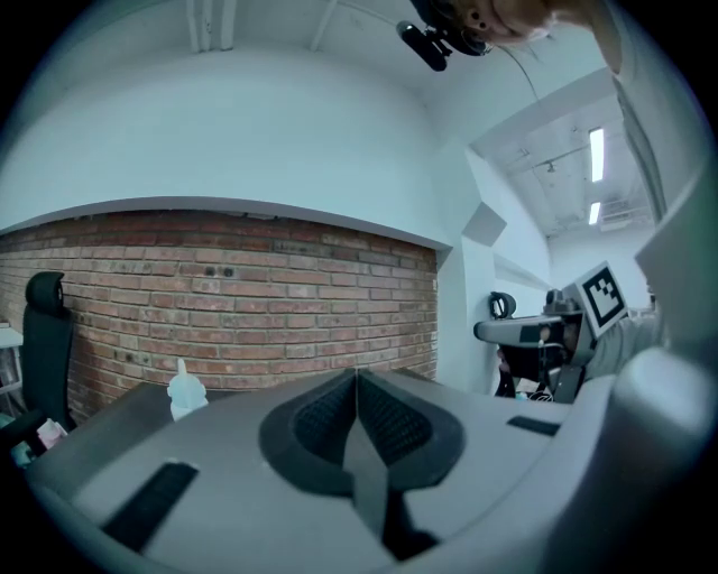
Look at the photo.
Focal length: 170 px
depth of point 310,202 - 0.549 m
point 465,160 distance from lens - 0.752 m
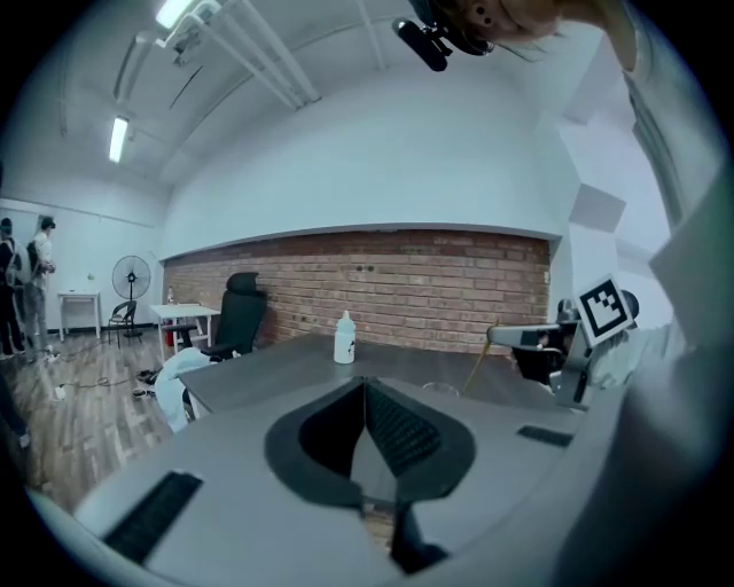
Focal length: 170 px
depth of point 397,164 - 0.840 m
point 481,397 distance from lens - 0.440 m
